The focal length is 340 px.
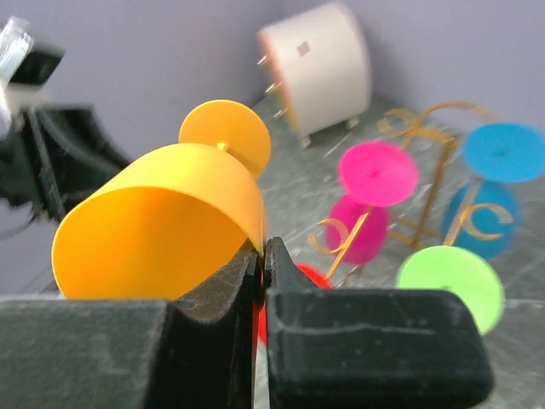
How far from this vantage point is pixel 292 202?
0.741m

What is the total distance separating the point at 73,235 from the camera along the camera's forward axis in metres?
0.135

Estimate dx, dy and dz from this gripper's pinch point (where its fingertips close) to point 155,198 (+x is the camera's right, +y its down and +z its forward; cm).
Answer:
(-6.2, -1.9, 2.6)

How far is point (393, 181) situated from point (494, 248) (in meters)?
0.198

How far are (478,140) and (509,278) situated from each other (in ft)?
1.172

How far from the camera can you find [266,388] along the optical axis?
71 millimetres

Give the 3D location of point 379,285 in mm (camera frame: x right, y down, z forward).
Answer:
(182, 150, 607)

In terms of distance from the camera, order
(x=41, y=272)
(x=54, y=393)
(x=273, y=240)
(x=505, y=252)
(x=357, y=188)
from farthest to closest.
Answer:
1. (x=41, y=272)
2. (x=505, y=252)
3. (x=357, y=188)
4. (x=273, y=240)
5. (x=54, y=393)

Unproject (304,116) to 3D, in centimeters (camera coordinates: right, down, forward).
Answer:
(5.2, -17.3, 67.7)

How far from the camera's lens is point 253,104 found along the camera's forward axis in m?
0.968

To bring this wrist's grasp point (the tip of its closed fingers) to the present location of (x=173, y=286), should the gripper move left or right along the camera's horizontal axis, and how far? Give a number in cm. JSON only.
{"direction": "left", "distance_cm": 5.2}

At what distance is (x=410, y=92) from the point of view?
0.764 metres

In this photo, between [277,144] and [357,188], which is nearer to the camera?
[357,188]

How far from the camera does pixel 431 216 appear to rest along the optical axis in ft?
2.130

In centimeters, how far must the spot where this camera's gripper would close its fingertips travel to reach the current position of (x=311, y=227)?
55.4

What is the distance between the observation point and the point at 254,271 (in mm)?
104

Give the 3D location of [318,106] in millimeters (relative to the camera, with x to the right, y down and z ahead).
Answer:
(80, -191, 671)

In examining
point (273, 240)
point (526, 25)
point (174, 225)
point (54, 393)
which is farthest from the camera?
point (526, 25)

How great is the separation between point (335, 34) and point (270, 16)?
0.996 feet

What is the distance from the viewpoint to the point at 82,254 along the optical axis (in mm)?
142

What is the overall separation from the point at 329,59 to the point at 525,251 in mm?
490

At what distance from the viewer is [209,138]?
266mm

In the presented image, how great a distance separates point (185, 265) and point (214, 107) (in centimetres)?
13.1

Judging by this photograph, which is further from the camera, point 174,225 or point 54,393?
point 174,225

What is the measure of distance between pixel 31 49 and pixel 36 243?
0.638m

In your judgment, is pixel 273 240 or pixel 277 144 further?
pixel 277 144

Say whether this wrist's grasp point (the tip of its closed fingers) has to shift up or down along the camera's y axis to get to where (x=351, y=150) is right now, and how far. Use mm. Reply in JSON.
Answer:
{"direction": "up", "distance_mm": 70}
